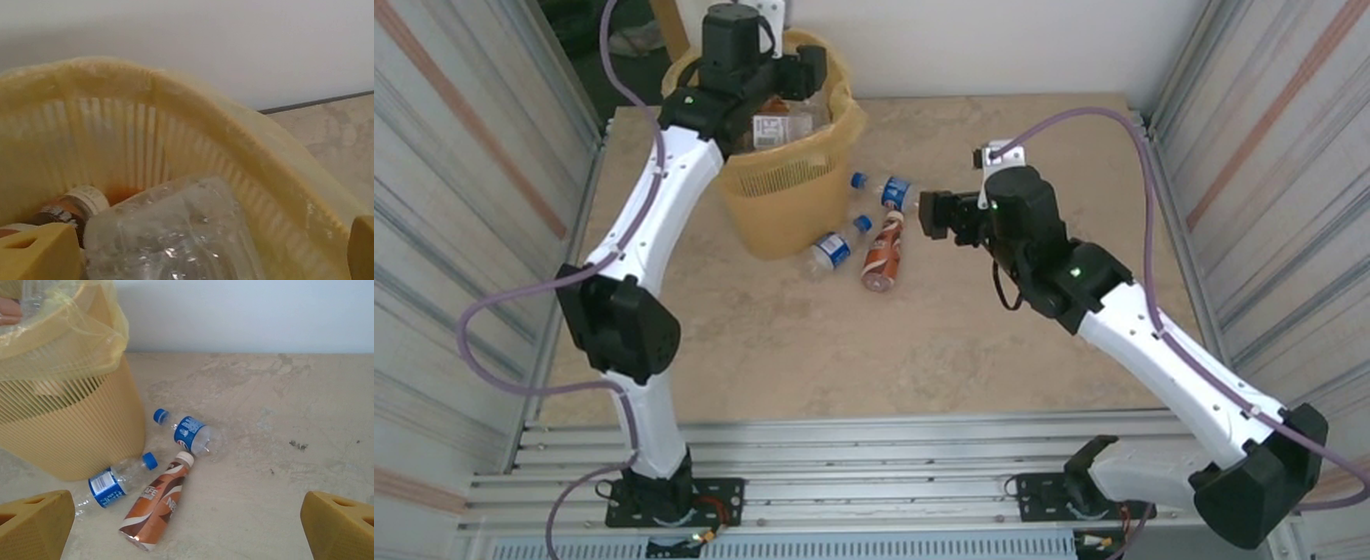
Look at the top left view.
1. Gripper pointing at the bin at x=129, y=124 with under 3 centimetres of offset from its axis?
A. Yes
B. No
B
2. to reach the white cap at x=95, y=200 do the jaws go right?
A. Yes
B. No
B
